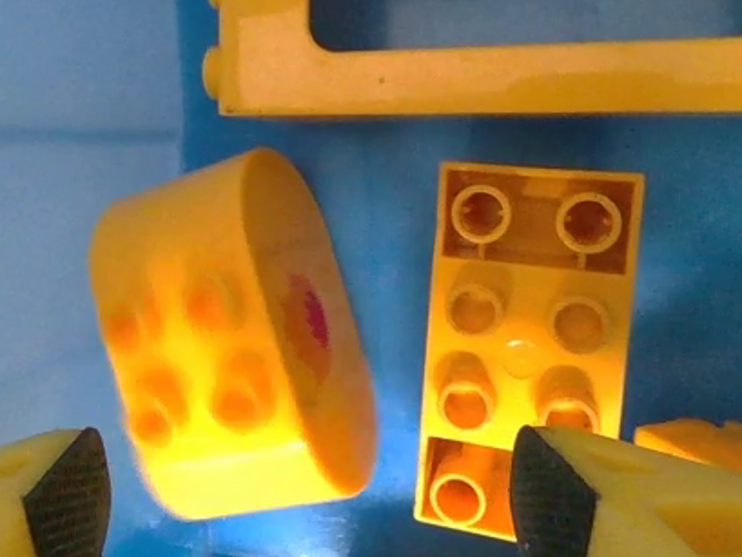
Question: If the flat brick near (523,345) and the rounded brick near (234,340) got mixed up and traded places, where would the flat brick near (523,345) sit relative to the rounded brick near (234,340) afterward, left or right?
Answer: left

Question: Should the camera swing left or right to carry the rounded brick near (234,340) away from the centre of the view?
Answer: right

